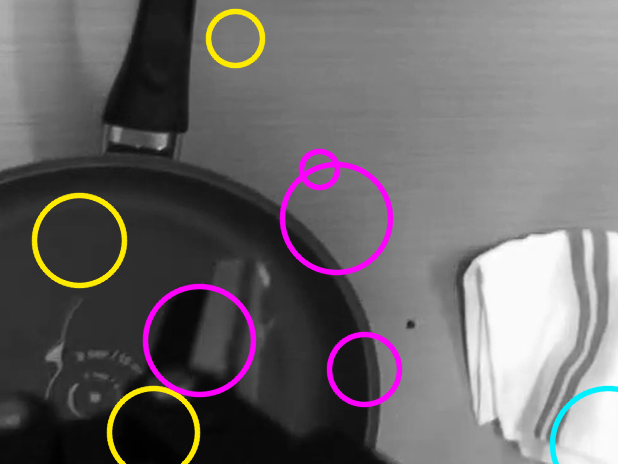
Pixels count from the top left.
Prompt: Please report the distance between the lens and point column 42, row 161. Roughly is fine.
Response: Approx. 19 inches.

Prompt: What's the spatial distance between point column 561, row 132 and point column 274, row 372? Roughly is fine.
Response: Approx. 9 inches.

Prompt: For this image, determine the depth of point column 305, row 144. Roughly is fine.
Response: Approx. 22 inches.

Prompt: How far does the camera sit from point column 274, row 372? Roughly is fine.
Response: Approx. 23 inches.

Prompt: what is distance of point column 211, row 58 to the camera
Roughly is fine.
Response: Approx. 21 inches.

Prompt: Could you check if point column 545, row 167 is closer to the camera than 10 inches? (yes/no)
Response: No.

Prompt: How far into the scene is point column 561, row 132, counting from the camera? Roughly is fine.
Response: Approx. 23 inches.

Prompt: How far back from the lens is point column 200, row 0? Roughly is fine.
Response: Approx. 20 inches.

